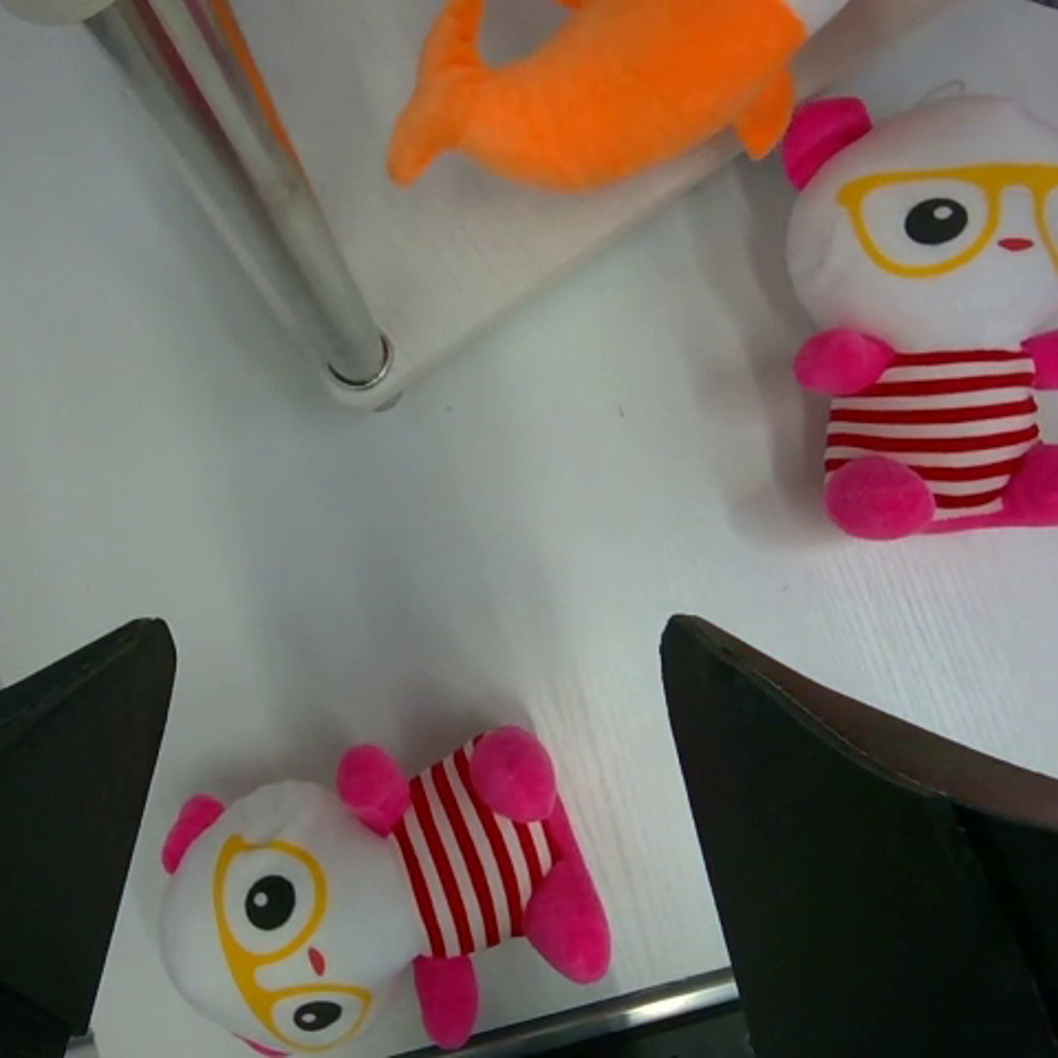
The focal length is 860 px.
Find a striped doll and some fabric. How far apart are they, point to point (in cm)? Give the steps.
Striped doll: pixel (305, 898), depth ≈ 34.7 cm
Fabric: pixel (477, 865), depth ≈ 36.2 cm
Difference across the image ≈ 7.1 cm
Depth difference = 36.2 − 34.7 = 1.5 cm
Total distance = √(difference across the image² + depth difference²) = √(7.1² + 1.5²) = 7.3 cm
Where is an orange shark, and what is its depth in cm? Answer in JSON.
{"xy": [633, 82], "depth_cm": 29.2}
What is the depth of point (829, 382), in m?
0.366
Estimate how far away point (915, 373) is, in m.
0.359
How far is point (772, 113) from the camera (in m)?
0.338
